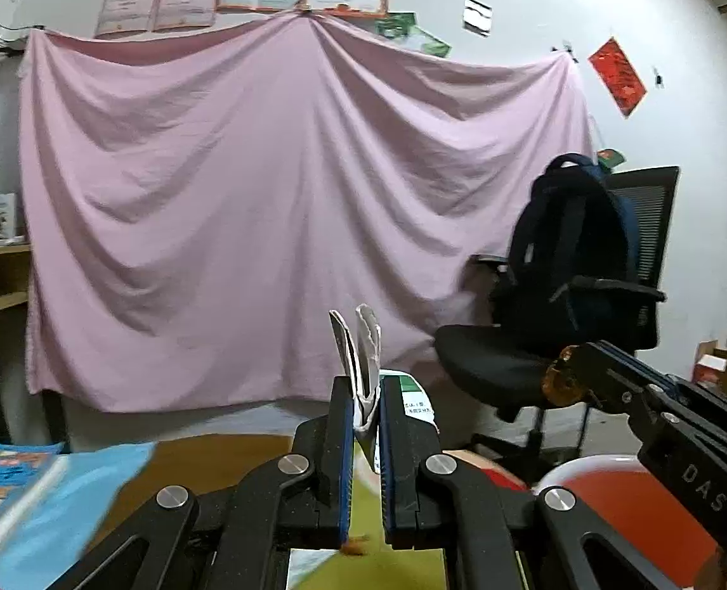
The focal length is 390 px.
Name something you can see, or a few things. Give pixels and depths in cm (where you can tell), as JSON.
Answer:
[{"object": "folded white paper wrapper", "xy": [363, 369]}, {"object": "colourful tablecloth", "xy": [61, 502], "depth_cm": 22.5}]

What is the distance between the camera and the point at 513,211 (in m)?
1.180

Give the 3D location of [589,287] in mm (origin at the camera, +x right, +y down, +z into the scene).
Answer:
(375, -11, 569)

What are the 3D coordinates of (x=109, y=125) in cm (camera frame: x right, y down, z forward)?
(-68.8, -45.7, 81.5)

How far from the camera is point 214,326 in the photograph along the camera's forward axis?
0.993 metres

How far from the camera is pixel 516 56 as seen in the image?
114.8 cm

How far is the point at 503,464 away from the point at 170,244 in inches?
43.15

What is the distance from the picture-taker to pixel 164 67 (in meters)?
0.852

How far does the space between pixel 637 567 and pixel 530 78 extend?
1.471 meters

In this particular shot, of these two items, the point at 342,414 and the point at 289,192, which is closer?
the point at 342,414

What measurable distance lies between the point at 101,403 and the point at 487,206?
1296 millimetres

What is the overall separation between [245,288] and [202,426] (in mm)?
443

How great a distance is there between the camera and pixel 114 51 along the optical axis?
792mm

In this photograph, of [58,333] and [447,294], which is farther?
[447,294]

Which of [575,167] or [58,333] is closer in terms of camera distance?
[575,167]

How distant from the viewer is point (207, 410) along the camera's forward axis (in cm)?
104.4

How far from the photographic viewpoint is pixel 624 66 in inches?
51.27

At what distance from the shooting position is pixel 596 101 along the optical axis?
4.145ft
